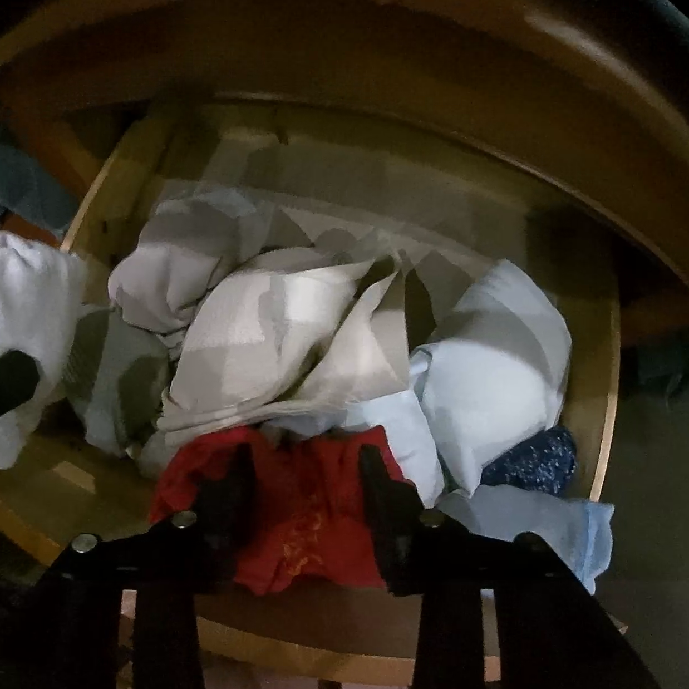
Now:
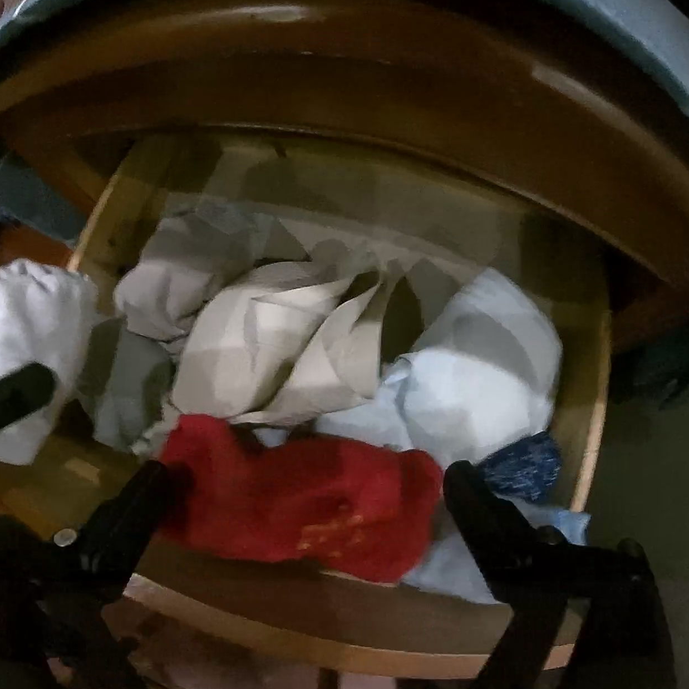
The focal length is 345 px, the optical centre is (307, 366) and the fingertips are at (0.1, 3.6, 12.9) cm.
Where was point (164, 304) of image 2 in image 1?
[164, 291]
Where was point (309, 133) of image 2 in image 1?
[320, 105]
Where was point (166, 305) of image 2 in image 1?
[165, 293]
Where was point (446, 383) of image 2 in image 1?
[467, 375]
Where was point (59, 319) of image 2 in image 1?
[43, 299]
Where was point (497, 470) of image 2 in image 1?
[519, 463]
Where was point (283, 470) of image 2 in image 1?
[313, 465]
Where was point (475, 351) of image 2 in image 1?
[494, 343]
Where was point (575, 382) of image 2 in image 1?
[585, 377]
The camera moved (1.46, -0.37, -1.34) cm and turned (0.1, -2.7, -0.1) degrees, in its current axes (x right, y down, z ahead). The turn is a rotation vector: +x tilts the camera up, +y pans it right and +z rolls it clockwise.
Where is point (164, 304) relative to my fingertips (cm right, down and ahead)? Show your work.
Same point in image 1: (164, 291)
Lens distortion: small
Corrected for the turn = (164, 291) rotated by (-0.1, 2.7, 0.1) degrees = (183, 293)
Shift in x = 183 − 164 = 19 px
Pixels from centre = 183 − 307 = -124 px
Depth = (focal length × move right − pixels from centre × move ahead) ÷ shift = (345 × 1.46 − (-124) × (-1.34)) ÷ 19 = (503.7 − 166.16) ÷ 19 = 337.54 ÷ 19 = 17.8 cm
Right of the camera ≈ -8.0 cm
Down from the camera ≈ -3.5 cm
Offset = (right, down, depth) − fingertips = (-8.0, -3.5, 17.8) − (0.1, 3.6, 12.9) = (-8.1, -7.1, 4.9) cm
Between the fingers? no
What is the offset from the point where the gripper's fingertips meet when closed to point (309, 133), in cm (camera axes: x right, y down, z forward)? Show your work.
Same point in image 1: (320, 105)
Lens distortion: too large to triangulate
Depth ≈ 11.3 cm
Right of the camera ≈ 0.1 cm
Down from the camera ≈ -9.2 cm
Offset = (right, down, depth) − fingertips = (0.1, -9.2, 11.3) − (0.1, 3.6, 12.9) = (0.0, -12.8, -1.6) cm
Between the fingers? no
